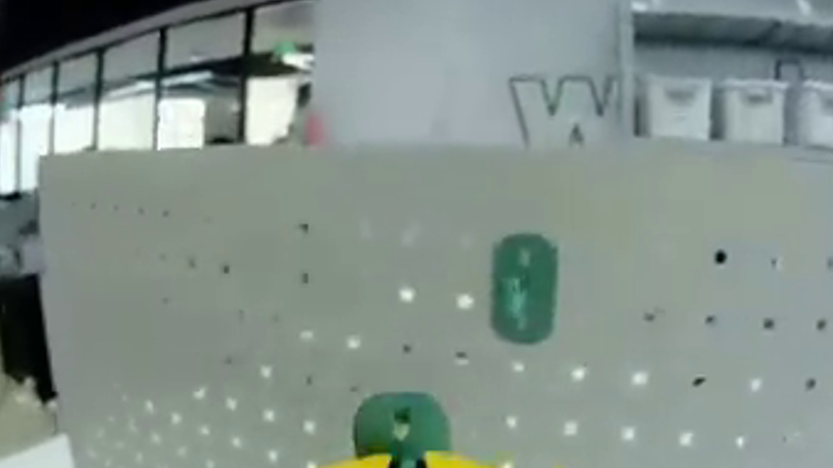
right or left: where does the white pegboard at pixel (792, 417) have to go to get to the hook already mounted at pixel (523, 286)?
1. right
2. left
=> 2
To bring the white pegboard at pixel (792, 417) to the green hook at pixel (402, 427), should the robot move it toward the left or the right side of the image?
1. left
2. right
=> 1
Relative to where the green hook at pixel (402, 427) is, is the hook already mounted at pixel (523, 286) closer to the lens or farther from it?
1. farther
2. closer
=> 1
Which vertical direction in the frame gets the hook already mounted at pixel (523, 286) over to the white pegboard at pixel (792, 417)?
1. up
2. down
=> 2
Moving the green hook at pixel (402, 427) toward the hook already mounted at pixel (523, 286): up or down, as seen in the picture?
1. down
2. up
=> 2
Is a finger opening of 0.04 m wide enough for the hook already mounted at pixel (523, 286)?
1. No
2. Yes
=> 2
